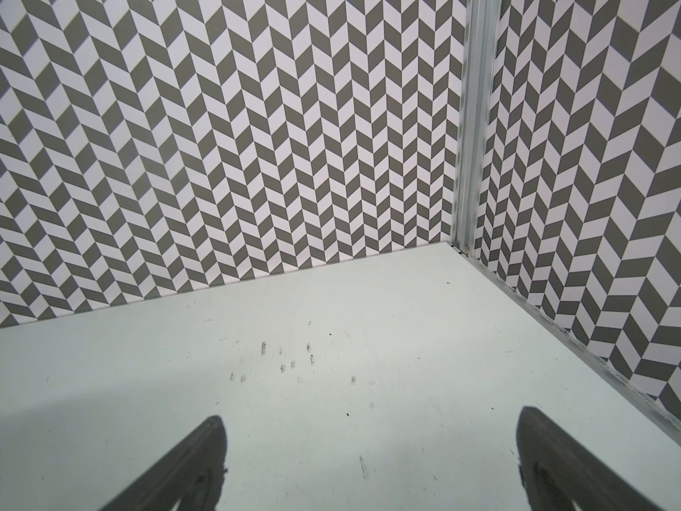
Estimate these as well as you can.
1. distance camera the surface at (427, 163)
47.0 centimeters.
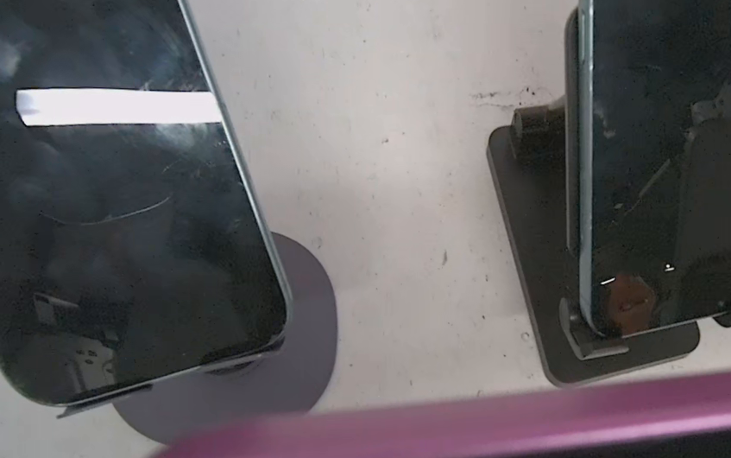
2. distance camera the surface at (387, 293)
24.9 centimeters.
